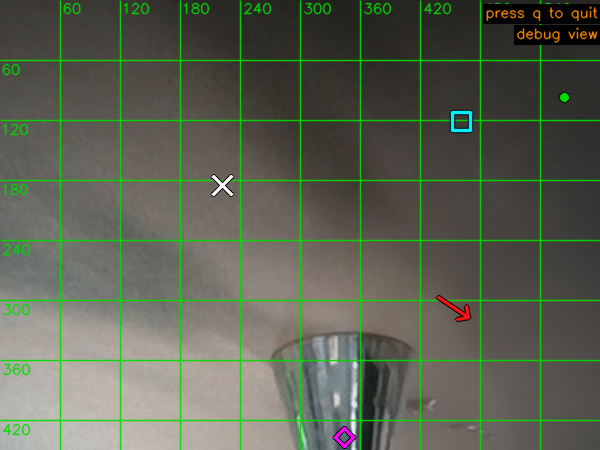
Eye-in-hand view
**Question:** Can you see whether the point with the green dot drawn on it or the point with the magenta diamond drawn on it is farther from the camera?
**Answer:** the point with the magenta diamond drawn on it

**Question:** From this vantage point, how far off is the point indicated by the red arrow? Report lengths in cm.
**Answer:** 18.7 centimetres

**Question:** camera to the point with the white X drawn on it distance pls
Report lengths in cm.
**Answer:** 13.5 centimetres

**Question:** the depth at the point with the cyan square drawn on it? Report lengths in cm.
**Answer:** 12.0 centimetres

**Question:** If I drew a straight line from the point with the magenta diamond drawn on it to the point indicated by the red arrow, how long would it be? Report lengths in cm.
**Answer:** 4.5 centimetres

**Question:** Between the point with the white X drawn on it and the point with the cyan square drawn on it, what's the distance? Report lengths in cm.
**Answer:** 4.3 centimetres

